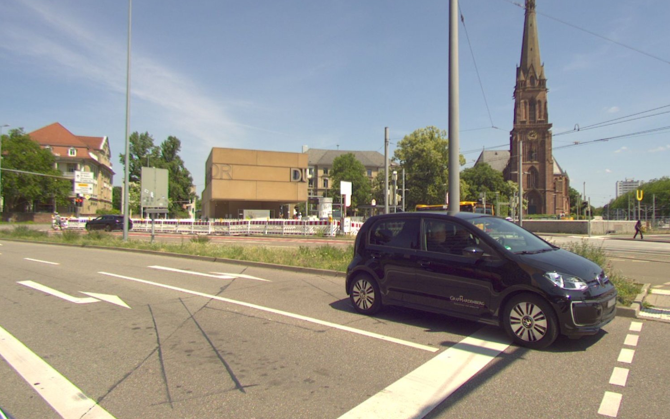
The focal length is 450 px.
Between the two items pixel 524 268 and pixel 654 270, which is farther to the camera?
pixel 654 270

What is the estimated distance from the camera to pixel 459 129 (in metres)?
10.4

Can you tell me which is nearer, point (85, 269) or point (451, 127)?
point (451, 127)

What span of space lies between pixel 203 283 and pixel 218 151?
3407cm

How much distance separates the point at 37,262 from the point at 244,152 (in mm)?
29171

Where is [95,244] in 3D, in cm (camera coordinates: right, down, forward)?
(-1045, 149, 2045)

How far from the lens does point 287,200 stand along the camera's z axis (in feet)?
146

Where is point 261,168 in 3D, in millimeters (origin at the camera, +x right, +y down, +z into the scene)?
(-6982, -3882, 43799)

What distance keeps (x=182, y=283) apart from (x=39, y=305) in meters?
2.64

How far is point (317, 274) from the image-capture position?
34.5 ft

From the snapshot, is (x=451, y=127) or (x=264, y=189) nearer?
(x=451, y=127)

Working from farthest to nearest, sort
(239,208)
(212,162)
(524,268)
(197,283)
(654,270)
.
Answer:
1. (239,208)
2. (212,162)
3. (654,270)
4. (197,283)
5. (524,268)

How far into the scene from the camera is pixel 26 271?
12893 millimetres

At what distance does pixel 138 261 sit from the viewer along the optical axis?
1478 centimetres

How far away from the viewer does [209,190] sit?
44.8 metres

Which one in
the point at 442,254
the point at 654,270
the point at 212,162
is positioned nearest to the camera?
the point at 442,254

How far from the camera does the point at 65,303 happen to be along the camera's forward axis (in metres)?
7.90

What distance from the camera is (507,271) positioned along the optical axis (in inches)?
190

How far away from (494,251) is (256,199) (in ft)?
130

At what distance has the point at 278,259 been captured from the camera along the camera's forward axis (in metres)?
13.9

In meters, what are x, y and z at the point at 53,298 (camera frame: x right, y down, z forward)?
(-5.02, 1.55, 8.42)

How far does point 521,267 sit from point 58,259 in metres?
16.5

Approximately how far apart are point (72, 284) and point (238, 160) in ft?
111
